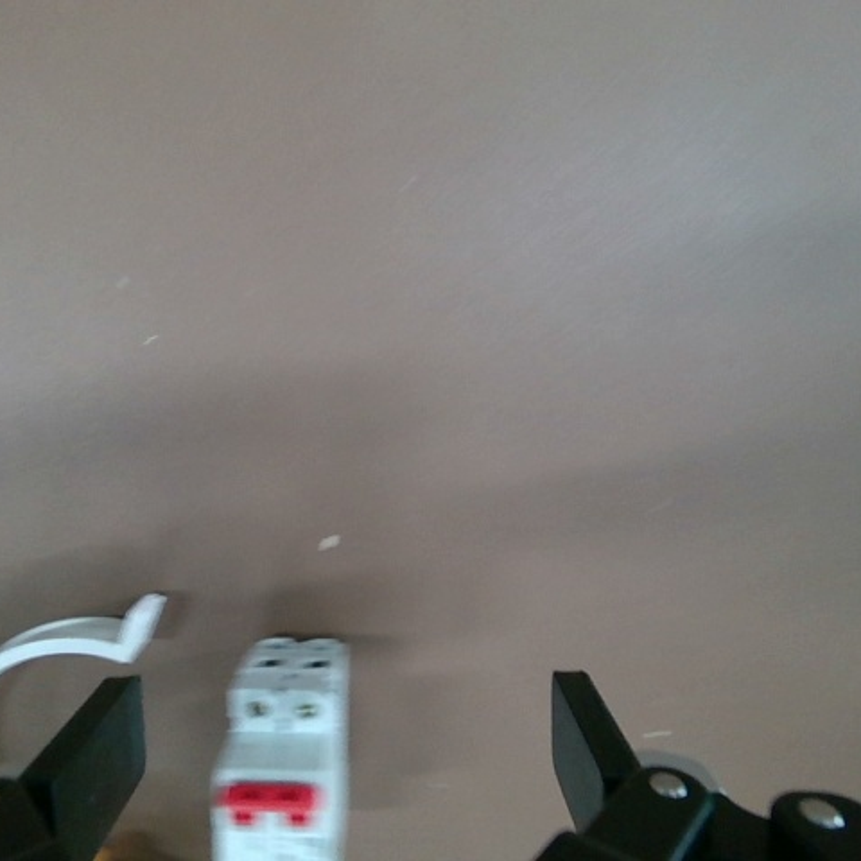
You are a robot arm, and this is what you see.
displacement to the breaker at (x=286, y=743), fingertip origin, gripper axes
2.6 cm left, 5.6 cm down and 6.9 cm forward

